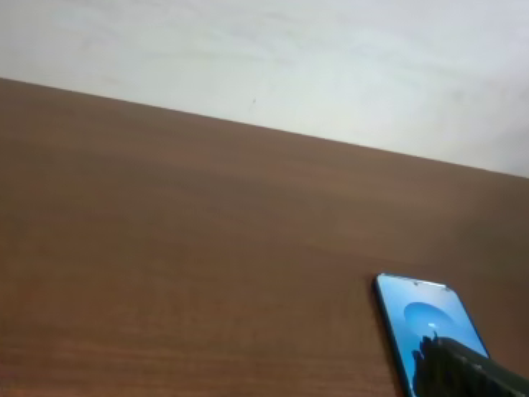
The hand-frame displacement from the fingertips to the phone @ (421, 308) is 17.3 centimeters to the right, 18.0 centimeters down and 23.0 centimeters forward.
